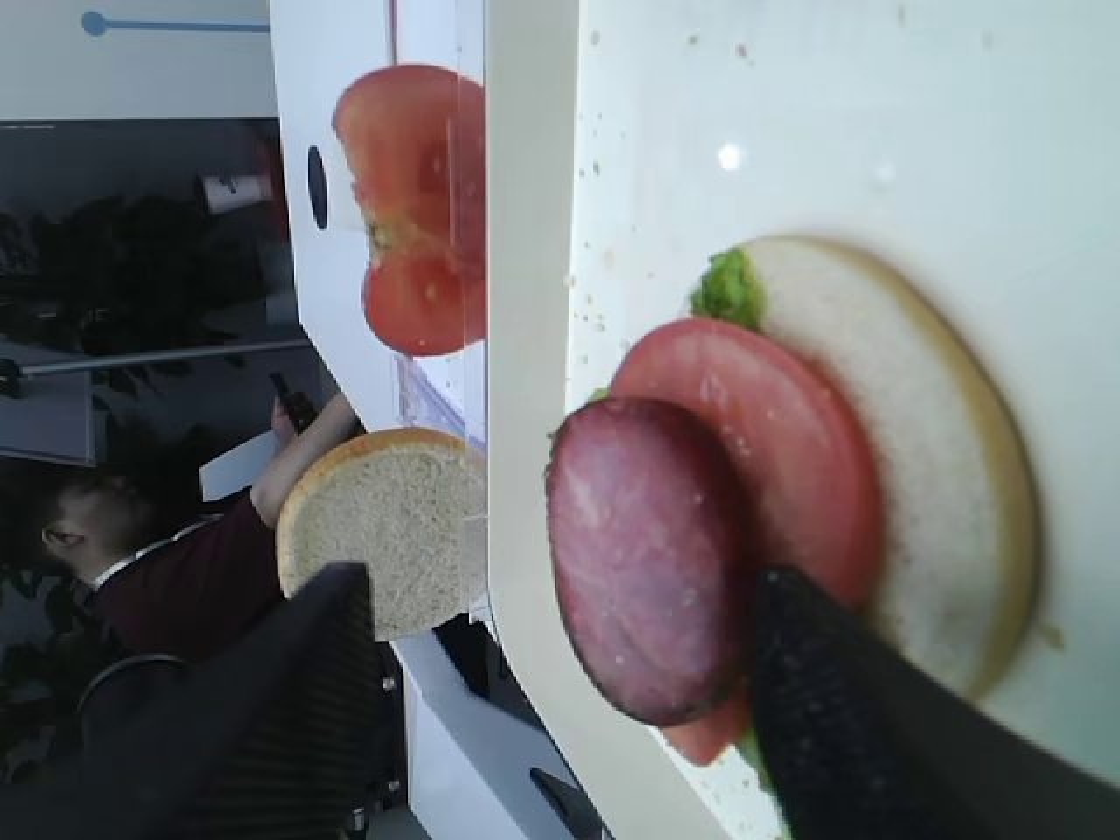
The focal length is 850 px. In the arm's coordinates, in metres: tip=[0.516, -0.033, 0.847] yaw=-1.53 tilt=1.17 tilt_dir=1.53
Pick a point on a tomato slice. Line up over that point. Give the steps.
Tomato slice: pixel (791, 433)
Where the gripper would land: (843, 566)
Offset right in the image ~ -0.010 m
Offset up in the image ~ 0.019 m
Image right, in the arm's axes = (cos(yaw), sin(yaw)) = (cos(-1.53), sin(-1.53)) = (0.041, -0.999)
Image up, in the arm's axes = (-sin(yaw), cos(yaw)) = (0.999, 0.041)
Move = offset right * image right + offset up * image up = -0.010 * (0.041, -0.999) + 0.019 * (0.999, 0.041) = (0.019, 0.011) m
Target = tip + move = (0.516, -0.033) + (0.019, 0.011) = (0.535, -0.022) m
Length of the move = sqrt(0.019**2 + 0.011**2) = 0.022 m
Lined up before moving (within 0.02 m)? 0.022 >= 0.02, so no
